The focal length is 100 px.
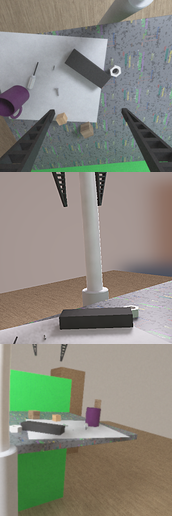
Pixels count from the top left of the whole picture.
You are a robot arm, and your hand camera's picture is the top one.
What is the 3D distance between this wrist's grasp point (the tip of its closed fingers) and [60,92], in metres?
0.322

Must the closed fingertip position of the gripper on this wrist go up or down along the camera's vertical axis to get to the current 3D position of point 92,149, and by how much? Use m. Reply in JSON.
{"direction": "down", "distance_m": 0.335}

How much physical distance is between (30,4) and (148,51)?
124.8 cm

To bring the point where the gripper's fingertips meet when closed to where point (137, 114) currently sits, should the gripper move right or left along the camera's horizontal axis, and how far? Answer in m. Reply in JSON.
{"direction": "right", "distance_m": 0.243}

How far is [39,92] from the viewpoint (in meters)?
0.434

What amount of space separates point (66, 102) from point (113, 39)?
314mm

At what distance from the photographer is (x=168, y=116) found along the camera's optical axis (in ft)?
1.622

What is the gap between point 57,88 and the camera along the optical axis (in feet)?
1.382

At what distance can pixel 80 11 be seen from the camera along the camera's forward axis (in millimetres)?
1062

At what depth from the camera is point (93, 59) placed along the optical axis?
38.2 centimetres

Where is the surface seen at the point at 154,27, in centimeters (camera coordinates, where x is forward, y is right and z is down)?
(34.3, 23.3, -19.8)

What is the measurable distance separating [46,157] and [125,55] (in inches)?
27.77

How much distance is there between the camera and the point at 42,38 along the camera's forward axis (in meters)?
0.352

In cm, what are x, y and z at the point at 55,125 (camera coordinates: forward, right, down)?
(51.1, -15.4, 20.2)

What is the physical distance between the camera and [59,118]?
1.476ft

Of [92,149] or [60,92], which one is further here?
[92,149]

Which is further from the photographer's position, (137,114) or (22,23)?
(22,23)

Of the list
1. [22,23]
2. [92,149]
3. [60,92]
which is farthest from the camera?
[22,23]

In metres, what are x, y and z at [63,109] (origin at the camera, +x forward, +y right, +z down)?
(0.470, -0.105, 0.107)

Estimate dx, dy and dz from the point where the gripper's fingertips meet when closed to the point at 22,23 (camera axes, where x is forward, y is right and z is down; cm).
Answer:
(96.3, -68.8, -71.1)

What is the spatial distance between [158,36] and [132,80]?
17.6 cm

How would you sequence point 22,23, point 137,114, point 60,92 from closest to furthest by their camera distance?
point 60,92
point 137,114
point 22,23

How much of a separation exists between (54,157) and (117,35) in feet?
2.383

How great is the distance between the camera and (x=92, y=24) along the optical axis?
110.9cm

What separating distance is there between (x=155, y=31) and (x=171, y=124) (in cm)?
46.4

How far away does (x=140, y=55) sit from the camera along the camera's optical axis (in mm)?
379

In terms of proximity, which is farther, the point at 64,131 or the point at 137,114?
the point at 64,131
